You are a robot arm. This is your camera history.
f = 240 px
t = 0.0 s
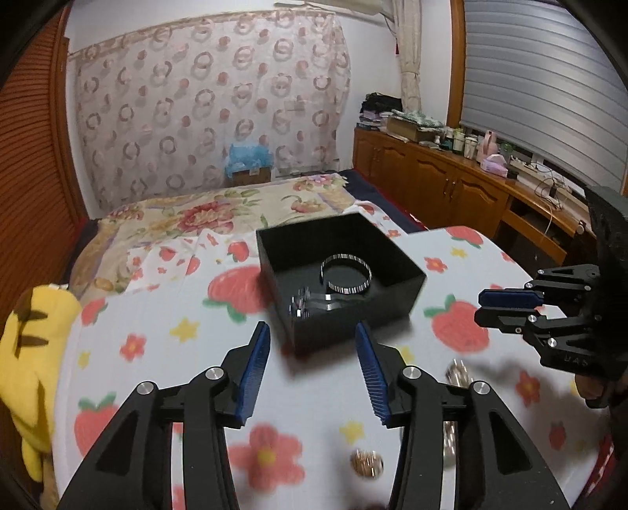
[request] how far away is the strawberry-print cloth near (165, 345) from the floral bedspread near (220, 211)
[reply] Straight line: 93.2 cm.
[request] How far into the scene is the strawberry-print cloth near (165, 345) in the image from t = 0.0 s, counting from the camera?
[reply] About 19.8 cm from the camera.
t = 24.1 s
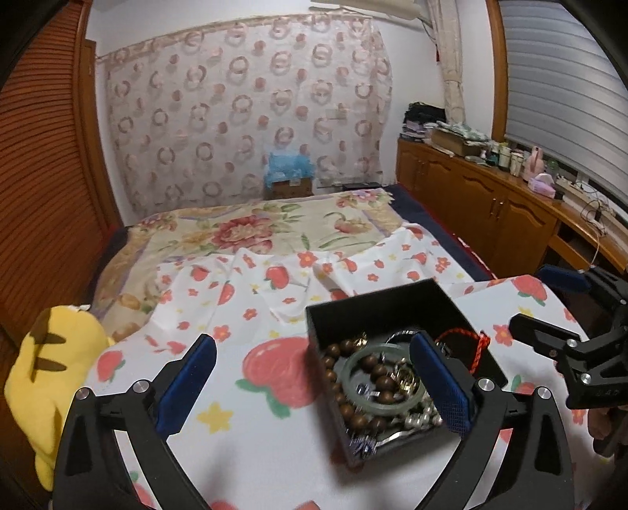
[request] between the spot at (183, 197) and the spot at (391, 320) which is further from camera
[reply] the spot at (183, 197)
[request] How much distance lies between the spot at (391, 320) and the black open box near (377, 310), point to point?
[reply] That's roughly 2.5 cm.
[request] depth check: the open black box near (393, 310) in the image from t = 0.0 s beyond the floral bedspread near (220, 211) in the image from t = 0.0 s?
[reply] no
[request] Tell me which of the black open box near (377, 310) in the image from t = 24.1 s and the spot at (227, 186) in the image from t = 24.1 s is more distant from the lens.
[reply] Farther: the spot at (227, 186) in the image from t = 24.1 s
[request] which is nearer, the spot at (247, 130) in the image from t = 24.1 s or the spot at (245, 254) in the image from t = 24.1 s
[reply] The nearer one is the spot at (245, 254) in the image from t = 24.1 s.
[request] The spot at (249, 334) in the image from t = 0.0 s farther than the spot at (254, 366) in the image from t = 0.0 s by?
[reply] The spot at (249, 334) in the image from t = 0.0 s is 13.0 cm farther back.
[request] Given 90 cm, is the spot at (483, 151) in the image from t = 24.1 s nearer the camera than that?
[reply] no
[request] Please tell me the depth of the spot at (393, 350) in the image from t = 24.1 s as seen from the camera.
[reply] Somewhere near 20.0 cm.
